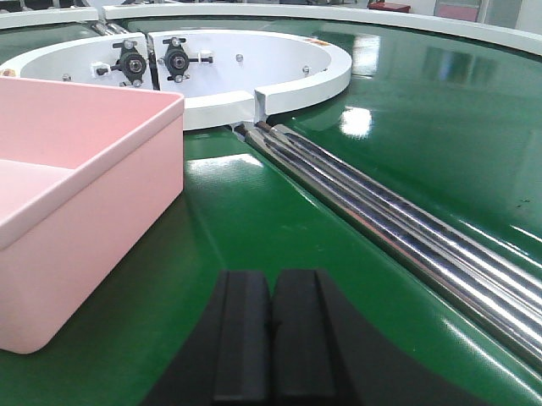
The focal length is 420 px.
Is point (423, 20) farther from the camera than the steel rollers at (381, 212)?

Yes

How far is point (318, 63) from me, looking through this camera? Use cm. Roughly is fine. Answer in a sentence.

In camera coordinates, point (318, 63) has a depth of 88cm.

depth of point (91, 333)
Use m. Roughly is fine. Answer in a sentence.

Point (91, 333) lies at roughly 0.28m from the camera.

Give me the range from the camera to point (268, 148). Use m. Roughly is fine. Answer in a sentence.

Measured from the camera, point (268, 148) is 0.54m away.

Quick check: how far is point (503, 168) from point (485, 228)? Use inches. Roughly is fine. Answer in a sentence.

Point (485, 228) lies at a distance from point (503, 168) of about 5in.

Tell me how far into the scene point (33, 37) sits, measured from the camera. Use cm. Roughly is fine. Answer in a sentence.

In camera coordinates, point (33, 37) has a depth of 115cm.

